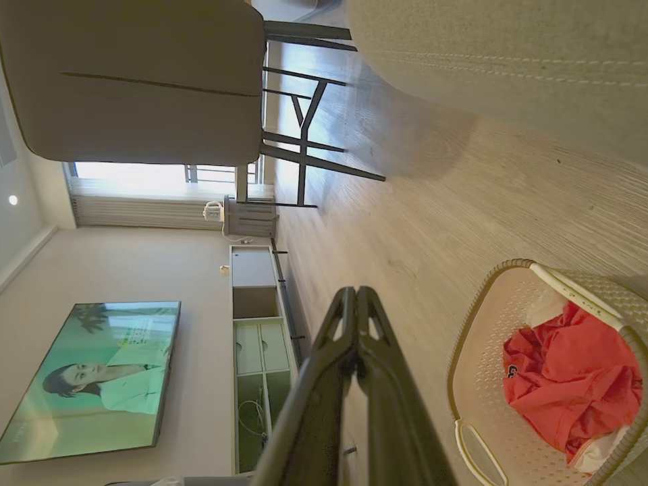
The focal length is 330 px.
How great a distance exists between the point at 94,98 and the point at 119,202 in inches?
110.80

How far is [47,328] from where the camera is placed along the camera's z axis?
2.388m

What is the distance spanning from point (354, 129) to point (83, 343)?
7.169 feet

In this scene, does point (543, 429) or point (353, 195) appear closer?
point (543, 429)

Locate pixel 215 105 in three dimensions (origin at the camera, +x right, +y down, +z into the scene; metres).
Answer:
(-0.279, -0.357, 0.886)

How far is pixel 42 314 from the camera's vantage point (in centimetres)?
248.5

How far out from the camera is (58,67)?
72.3cm

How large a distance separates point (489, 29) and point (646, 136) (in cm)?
10.8

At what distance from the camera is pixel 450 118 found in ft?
2.521

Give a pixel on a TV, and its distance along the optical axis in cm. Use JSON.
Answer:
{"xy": [85, 381], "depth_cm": 203.7}

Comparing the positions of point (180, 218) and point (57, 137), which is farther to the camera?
point (180, 218)

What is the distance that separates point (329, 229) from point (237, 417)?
46.19 inches

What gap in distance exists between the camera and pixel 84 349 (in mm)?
2216

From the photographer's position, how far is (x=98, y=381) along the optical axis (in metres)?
2.032

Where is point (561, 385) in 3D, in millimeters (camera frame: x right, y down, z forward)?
(300, 181, 394)

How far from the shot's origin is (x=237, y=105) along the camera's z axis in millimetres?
910

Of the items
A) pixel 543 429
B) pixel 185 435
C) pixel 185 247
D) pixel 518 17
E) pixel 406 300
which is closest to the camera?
pixel 518 17

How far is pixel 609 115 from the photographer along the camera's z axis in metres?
0.163
